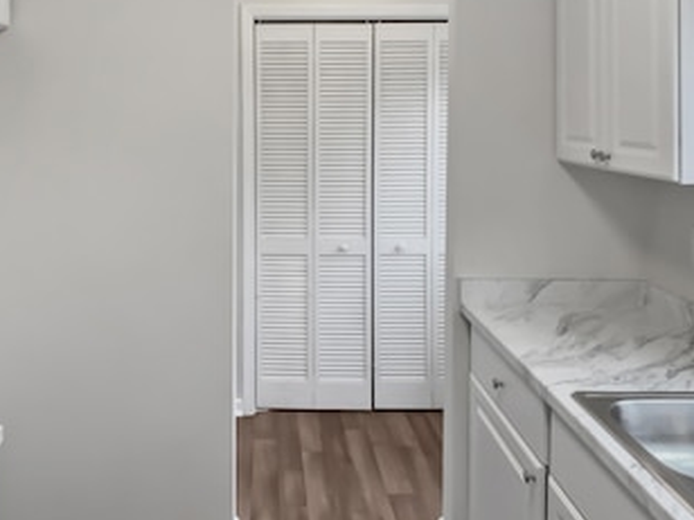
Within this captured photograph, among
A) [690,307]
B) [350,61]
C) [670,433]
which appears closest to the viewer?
[670,433]

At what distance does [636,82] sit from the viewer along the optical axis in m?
2.64

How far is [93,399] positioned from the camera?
129 inches

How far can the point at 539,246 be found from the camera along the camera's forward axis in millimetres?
3357

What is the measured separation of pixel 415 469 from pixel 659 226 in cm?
166

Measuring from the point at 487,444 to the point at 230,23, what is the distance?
1612 mm

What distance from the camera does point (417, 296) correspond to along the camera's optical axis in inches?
201

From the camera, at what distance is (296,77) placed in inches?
193

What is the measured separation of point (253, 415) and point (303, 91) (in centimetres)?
173

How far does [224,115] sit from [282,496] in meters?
1.67

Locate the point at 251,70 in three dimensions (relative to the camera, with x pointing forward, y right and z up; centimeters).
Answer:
(488, -50, 97)

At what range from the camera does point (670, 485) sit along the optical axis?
175 centimetres

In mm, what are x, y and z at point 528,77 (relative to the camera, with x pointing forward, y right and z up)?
(3310, 611, 623)

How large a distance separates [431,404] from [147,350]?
227 cm

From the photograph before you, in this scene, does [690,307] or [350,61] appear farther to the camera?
[350,61]

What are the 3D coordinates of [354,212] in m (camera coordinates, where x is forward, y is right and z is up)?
(5.04, 0.04, 0.25)

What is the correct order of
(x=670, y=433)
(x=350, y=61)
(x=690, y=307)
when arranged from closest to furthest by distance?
(x=670, y=433) < (x=690, y=307) < (x=350, y=61)

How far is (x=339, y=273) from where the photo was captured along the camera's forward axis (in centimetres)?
507

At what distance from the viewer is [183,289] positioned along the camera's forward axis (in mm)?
3274

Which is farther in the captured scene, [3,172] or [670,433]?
[3,172]

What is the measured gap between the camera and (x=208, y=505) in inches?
132

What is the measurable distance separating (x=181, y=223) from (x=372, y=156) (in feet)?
6.31

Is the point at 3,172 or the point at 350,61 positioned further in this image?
the point at 350,61
